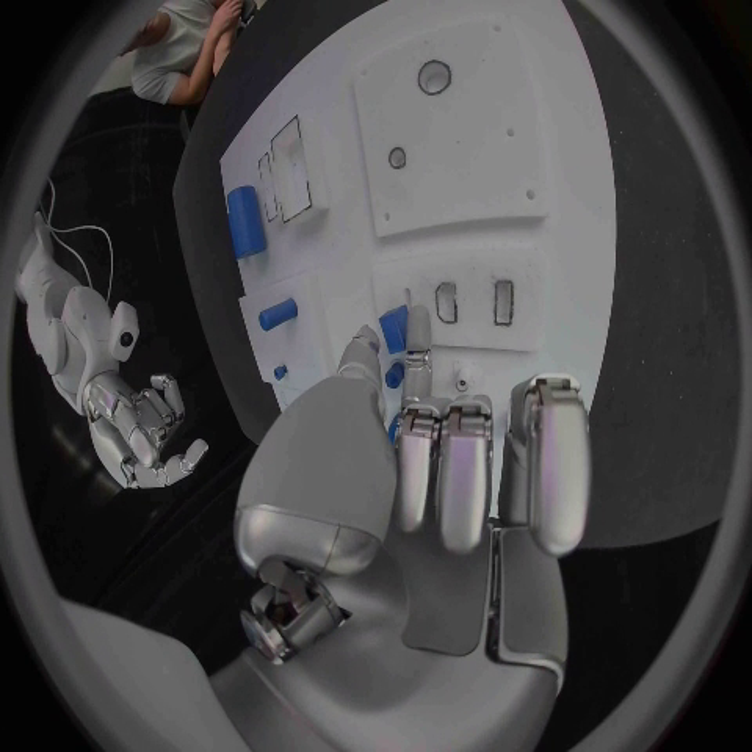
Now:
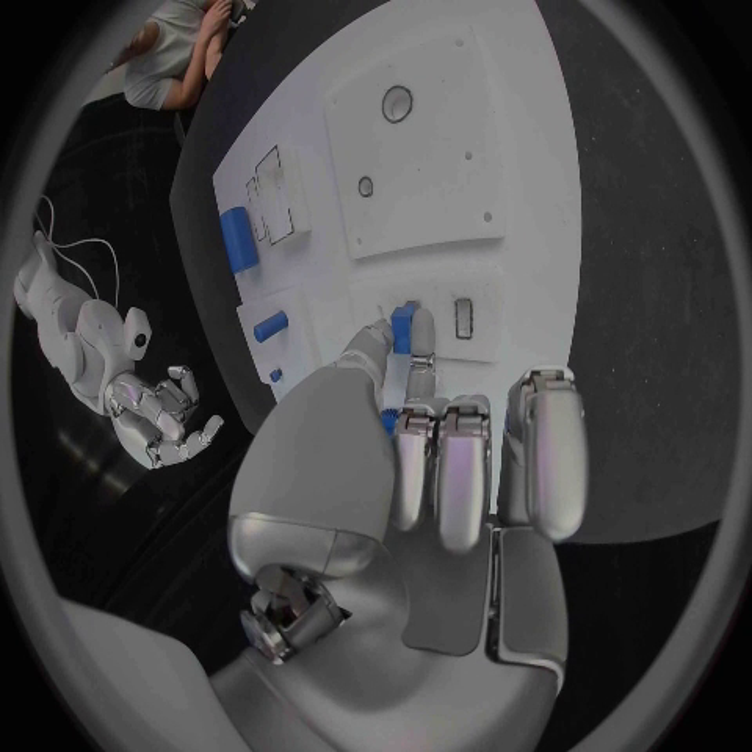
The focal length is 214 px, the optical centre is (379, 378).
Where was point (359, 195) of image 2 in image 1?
[389, 166]
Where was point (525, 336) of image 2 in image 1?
[564, 324]
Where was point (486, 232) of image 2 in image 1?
[529, 210]
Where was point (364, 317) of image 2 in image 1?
[388, 302]
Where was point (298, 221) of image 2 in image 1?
[316, 196]
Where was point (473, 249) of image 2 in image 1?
[513, 229]
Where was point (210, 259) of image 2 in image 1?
[213, 249]
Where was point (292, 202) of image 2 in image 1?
[311, 175]
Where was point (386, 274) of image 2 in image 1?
[415, 255]
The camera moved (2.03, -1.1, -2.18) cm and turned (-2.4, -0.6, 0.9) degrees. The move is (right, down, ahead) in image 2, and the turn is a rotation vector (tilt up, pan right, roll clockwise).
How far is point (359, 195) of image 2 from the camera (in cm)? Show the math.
Same point in image 1: (389, 166)
Lens distortion: too large to triangulate
Depth ≈ 13.0 cm
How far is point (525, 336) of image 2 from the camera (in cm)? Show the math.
Same point in image 1: (564, 324)
Lens distortion: too large to triangulate
Depth ≈ 12.4 cm
